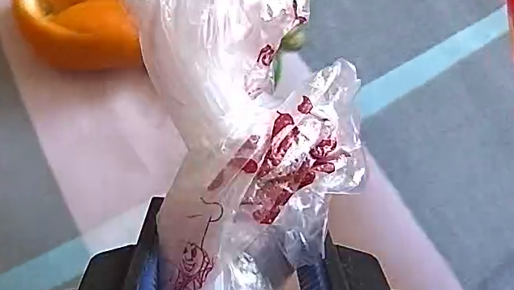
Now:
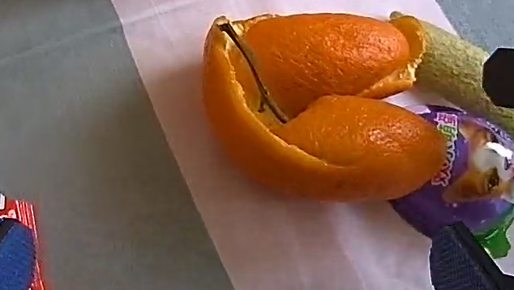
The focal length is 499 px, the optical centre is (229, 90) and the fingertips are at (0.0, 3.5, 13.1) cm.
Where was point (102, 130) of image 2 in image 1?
out of view
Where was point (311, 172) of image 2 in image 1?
[65, 40]
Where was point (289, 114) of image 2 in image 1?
[61, 12]
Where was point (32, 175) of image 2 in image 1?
out of view
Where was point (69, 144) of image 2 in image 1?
out of view
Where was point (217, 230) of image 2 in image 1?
[30, 99]
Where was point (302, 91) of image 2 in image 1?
[75, 0]
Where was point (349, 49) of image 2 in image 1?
out of view
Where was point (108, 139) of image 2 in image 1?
out of view
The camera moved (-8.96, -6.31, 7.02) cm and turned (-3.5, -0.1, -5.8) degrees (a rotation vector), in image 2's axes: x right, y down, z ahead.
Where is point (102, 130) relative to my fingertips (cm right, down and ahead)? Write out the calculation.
Same point in image 1: out of view, so can't triangulate
Estimated depth ≈ 15.8 cm
Right of the camera = (x - centre x) * depth / focal length = (102 - 229) * 15.8 / 499 = -4.0 cm
Down from the camera = (y - centre y) * depth / focal length = (130 - 90) * 15.8 / 499 = 1.3 cm
From the fingertips = (right, down, depth) - fingertips = (-4.0, 1.3, 15.8) - (0.0, 3.5, 13.1) = (-4.0, -2.2, 2.7) cm
Is that point where the fingertips would close? no
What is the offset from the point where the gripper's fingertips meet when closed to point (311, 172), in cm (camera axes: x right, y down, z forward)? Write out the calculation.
Same point in image 1: (65, 40)
Lens distortion: small
Without the rotation = (65, 40) rotated by (3.5, 0.1, 5.8) degrees = (72, -7)
Parallax in x = 72 - 311 = -239 px
Pixels from centre = 72 - 229 = -157 px
Depth = (focal length * move right - pixels from centre * move ahead) / parallax = (499 * (-8.96) - (-157) * 7.02) / (-239) = (-4471.04 - (-1102.14)) / (-239) = -3368.9 / (-239) = 14.1 cm
Right of the camera = (x - centre x) * depth / focal length = (311 - 229) * 14.1 / 499 = 2.3 cm
Down from the camera = (y - centre y) * depth / focal length = (172 - 90) * 14.1 / 499 = 2.3 cm
From the fingertips = (right, down, depth) - fingertips = (2.3, 2.3, 14.1) - (0.0, 3.5, 13.1) = (2.3, -1.2, 1.0) cm
Is that point where the fingertips would close? maybe
